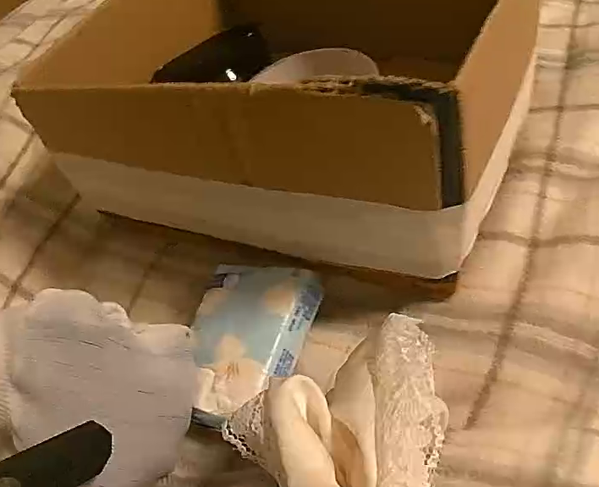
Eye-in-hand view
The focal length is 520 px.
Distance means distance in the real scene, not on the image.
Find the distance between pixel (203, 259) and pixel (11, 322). 117 mm
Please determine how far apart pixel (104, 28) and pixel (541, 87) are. 260 mm
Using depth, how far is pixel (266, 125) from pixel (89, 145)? 106 mm
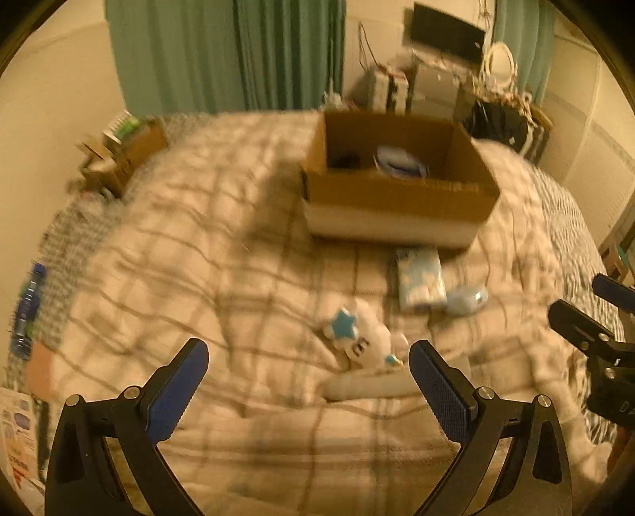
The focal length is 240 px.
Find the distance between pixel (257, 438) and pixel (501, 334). 245 mm
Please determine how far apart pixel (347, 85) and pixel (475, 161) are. 2134 mm
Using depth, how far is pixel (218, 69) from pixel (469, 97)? 1998 mm
